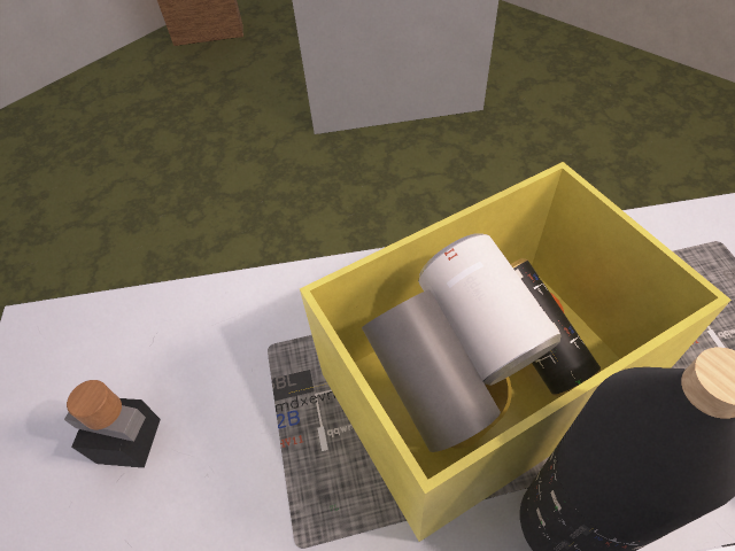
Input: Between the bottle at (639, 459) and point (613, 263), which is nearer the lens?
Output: From the camera's viewpoint, the closer of point (613, 263) and the bottle at (639, 459) is the bottle at (639, 459).
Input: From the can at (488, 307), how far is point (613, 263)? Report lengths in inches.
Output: The estimated distance from point (613, 263) to the can at (488, 307) is 7.7 in.
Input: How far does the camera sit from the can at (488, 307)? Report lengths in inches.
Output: The z-distance from the camera to the can at (488, 307) is 16.4 in.
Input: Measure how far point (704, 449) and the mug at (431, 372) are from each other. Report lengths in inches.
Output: From point (704, 449) to the mug at (431, 372) it is 7.2 in.
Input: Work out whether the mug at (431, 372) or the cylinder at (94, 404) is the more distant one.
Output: For the mug at (431, 372) versus the cylinder at (94, 404), the deeper object is the cylinder.
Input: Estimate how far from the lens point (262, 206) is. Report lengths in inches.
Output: In this image, the depth of point (262, 206) is roughly 82.6 in.
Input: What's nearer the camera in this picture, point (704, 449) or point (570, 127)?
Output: Looking at point (704, 449) and point (570, 127), the camera sits closer to point (704, 449).
